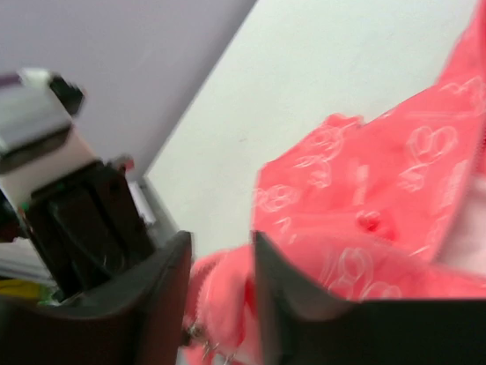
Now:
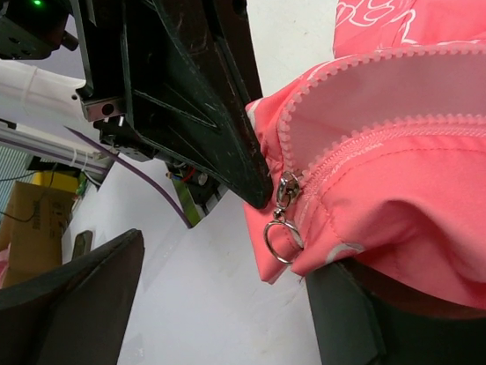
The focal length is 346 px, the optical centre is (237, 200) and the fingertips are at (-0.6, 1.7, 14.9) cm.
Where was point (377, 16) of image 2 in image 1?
[279, 205]
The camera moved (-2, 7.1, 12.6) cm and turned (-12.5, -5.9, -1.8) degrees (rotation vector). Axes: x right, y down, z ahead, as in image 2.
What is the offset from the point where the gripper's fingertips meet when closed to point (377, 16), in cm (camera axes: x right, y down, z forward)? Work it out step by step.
In image 1: (279, 205)
Lens distortion: small
Without the rotation = (279, 205) rotated by (12.5, 5.9, 1.8) degrees = (318, 130)
Parallax in y = 130 - 16 = 114 px
Pixels from centre = 130 - 200 = -70 px
Depth = (focal length × move down - pixels from centre × move ahead) / parallax = (346 × 7.1 - (-70) × 12.6) / 114 = (2456.6 - (-882)) / 114 = 3338.6 / 114 = 29.3 cm
Right of the camera ≈ 12.0 cm
Down from the camera ≈ -15.8 cm
Offset = (right, down, depth) - fingertips = (12.0, -15.8, 29.3) - (-0.6, 1.7, 14.9) = (12.6, -17.5, 14.4) cm
Between the fingers? no
